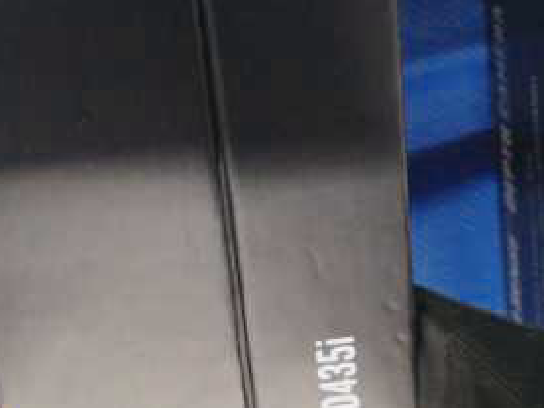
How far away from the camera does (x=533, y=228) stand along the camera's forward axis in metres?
0.22

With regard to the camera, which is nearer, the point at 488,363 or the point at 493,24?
the point at 488,363

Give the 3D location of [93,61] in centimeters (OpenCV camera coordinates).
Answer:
(-1.8, -1.4, 12.6)

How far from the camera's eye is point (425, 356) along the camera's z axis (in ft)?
0.49

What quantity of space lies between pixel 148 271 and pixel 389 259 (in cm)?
2.7

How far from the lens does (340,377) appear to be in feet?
0.48

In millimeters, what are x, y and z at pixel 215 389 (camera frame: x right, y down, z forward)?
(-7, 22, 145)

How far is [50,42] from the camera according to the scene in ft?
0.41

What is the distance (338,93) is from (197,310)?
0.03 m

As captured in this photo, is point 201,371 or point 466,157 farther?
point 466,157

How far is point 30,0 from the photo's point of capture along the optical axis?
0.12m

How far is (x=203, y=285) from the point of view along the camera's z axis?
13.9 cm

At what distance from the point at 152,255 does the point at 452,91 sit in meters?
0.10

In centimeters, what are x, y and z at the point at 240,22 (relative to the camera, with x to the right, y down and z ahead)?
(-0.3, -1.8, 12.6)

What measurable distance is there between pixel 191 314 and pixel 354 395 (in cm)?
2.2

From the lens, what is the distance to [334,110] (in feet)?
0.43

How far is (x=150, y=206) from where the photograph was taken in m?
0.13

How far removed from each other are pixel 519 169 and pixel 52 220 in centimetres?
10.7

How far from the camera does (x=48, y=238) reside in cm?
13.5

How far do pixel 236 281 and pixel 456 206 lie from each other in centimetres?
9.8

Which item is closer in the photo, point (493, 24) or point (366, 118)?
point (366, 118)
